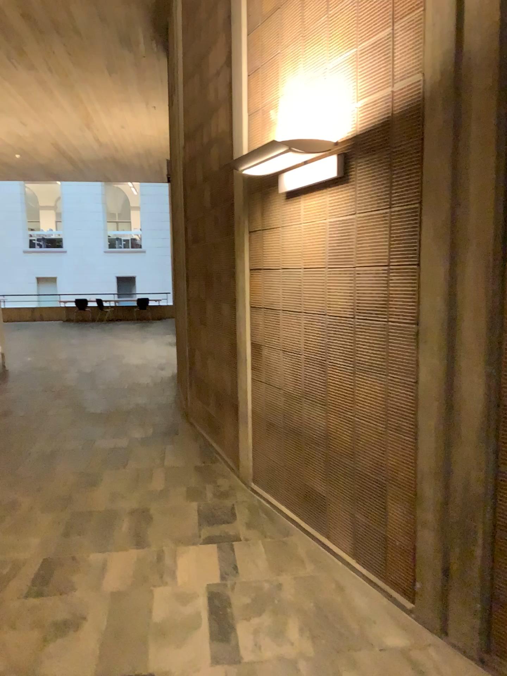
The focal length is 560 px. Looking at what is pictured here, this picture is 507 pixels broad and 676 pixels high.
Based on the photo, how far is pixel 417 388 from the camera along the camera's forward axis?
2383 millimetres

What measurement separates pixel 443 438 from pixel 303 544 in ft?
4.23

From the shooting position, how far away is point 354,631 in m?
2.40

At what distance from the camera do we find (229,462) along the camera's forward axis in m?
4.52

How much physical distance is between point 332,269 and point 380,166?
592 millimetres

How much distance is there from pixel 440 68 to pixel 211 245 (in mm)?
2668

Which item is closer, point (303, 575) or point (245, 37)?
point (303, 575)

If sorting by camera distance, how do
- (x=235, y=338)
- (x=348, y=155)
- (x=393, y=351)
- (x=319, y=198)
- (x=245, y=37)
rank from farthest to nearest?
(x=235, y=338) → (x=245, y=37) → (x=319, y=198) → (x=348, y=155) → (x=393, y=351)

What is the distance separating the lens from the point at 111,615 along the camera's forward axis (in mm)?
2539

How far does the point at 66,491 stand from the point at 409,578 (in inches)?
98.1

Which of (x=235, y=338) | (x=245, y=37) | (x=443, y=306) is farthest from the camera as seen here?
(x=235, y=338)

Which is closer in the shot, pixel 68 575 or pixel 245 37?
pixel 68 575

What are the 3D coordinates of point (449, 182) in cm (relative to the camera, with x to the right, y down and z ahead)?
(75, -59, 216)

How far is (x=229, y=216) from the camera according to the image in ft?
13.6

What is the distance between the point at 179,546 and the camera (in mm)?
3158

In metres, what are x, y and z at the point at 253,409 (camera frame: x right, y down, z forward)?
(-0.01, 0.52, 3.96)

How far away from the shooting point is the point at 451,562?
2268mm

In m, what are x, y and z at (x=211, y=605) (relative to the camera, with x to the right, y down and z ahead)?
(-0.20, 1.24, 2.60)

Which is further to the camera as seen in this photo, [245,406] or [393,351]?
[245,406]

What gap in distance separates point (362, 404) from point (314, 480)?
2.29 feet

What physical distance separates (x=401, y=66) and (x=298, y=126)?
0.84 meters

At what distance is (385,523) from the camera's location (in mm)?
2654

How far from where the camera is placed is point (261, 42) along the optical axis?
3498mm
